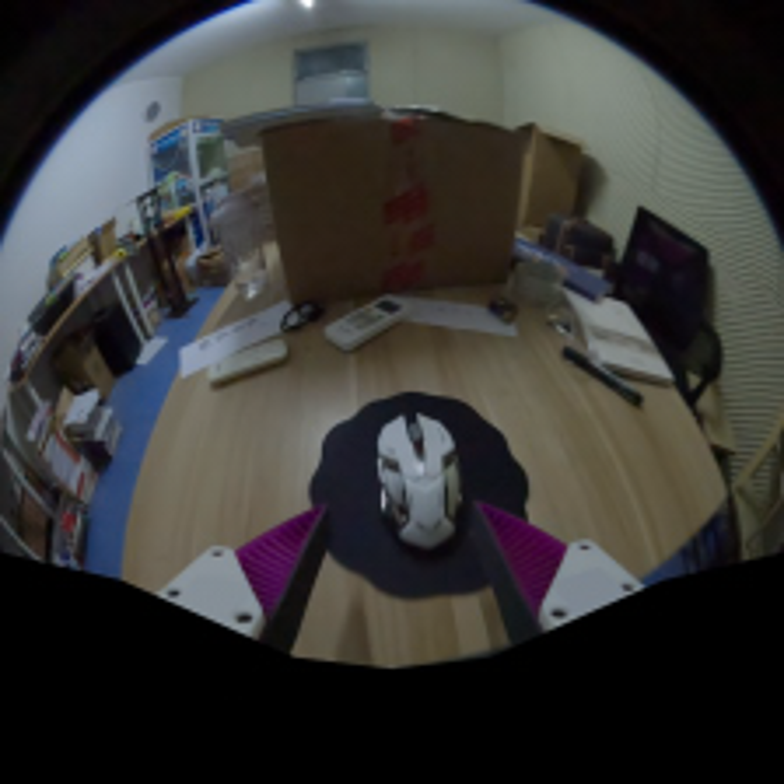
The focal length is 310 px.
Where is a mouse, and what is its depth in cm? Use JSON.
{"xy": [418, 456], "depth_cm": 24.2}
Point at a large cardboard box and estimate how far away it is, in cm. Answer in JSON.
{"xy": [362, 204], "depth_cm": 38.6}
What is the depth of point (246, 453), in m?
0.29
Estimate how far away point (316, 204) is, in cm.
37.0
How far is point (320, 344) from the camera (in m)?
0.42
